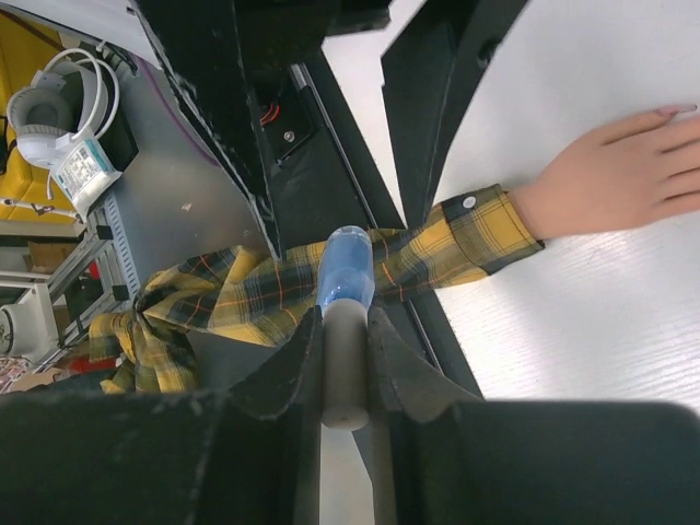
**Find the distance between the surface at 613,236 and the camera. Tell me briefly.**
The camera is separated from the surface at 613,236 by 35.7cm.

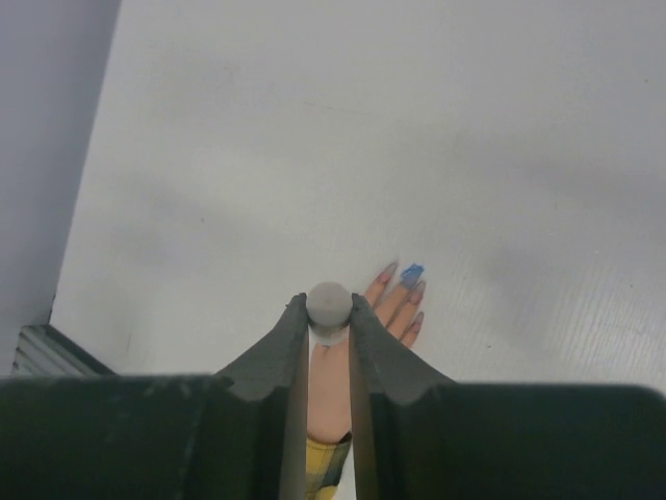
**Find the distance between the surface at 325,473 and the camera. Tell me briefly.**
The camera is separated from the surface at 325,473 by 40.3cm.

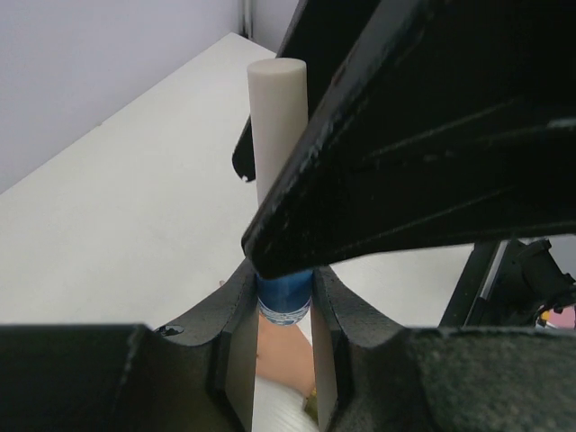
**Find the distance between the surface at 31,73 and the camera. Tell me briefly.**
The camera is separated from the surface at 31,73 by 52.2cm.

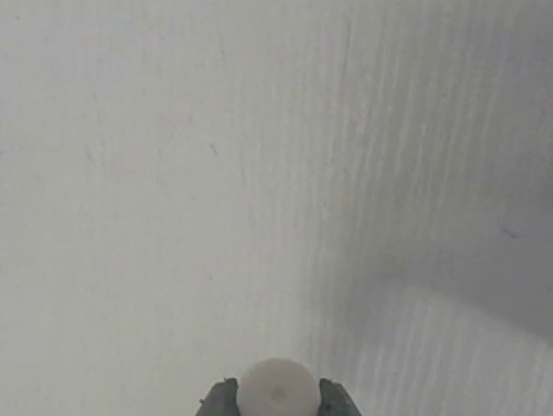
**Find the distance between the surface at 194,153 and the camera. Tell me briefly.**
The camera is separated from the surface at 194,153 by 20.4cm.

